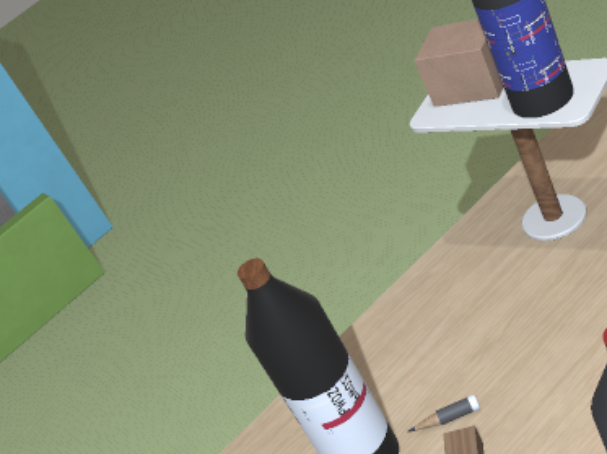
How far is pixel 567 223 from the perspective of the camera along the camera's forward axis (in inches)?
55.74

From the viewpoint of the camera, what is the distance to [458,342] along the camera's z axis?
4.404 ft

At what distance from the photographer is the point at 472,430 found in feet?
3.878

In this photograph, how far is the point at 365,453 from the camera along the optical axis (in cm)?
119.9

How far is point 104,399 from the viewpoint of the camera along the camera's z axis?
2.752 metres

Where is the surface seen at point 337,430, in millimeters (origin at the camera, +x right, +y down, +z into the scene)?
(38, 223, 1172)

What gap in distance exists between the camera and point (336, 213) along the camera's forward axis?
2955 millimetres

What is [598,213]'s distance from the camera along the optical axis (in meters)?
1.417

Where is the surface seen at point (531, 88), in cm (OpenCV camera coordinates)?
(26.3, -15.9, 124.3)

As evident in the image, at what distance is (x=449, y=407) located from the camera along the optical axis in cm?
123.8

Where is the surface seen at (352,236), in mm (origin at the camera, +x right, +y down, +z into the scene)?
(129, 26, 2841)

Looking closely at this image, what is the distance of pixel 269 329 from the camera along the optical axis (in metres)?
1.100
